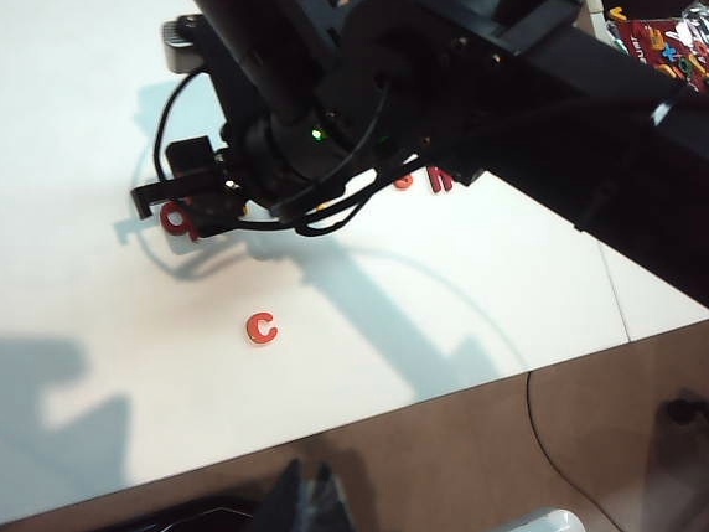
depth of the spot at (x=184, y=494)
Give it in mm. Digits only.
Answer:
1063
I want to know how far the spot at (x=172, y=359) is from the camera. Give it in mm. Digits only.
Answer:
409
Guess how far the spot at (x=506, y=139) is from the lens. Give it in mm. Digits only.
Answer:
184
Of the spot at (x=427, y=506) and the spot at (x=275, y=156), is the latter farther from the camera? (Y/N)
Answer:
N.
How far does the camera sit from the spot at (x=78, y=160)? Give it in mm. Digits only.
Answer:
416
Could you estimate how far the spot at (x=174, y=42) is from the camera? Give it in mm. Digits only.
Answer:
324
